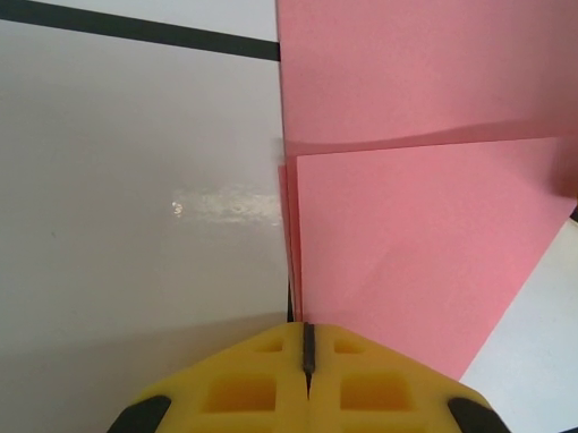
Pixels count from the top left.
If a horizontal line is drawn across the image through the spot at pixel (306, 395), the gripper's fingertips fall above it.
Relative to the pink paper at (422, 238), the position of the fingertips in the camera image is lower.
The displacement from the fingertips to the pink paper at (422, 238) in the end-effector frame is 27 millimeters right, 13 millimeters up and 22 millimeters forward.
